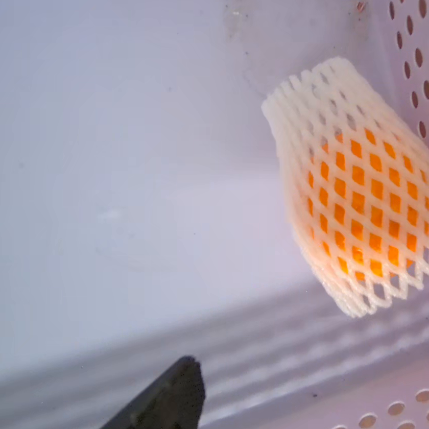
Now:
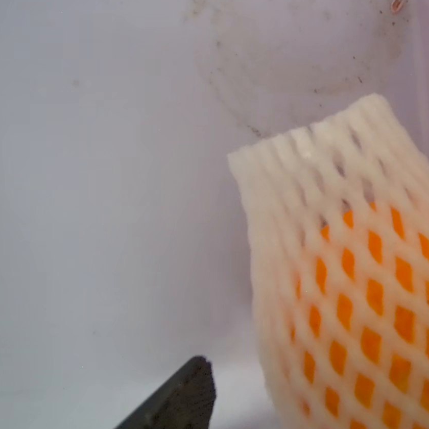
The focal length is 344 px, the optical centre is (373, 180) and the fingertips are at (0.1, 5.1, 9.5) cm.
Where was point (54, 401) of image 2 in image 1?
[180, 272]
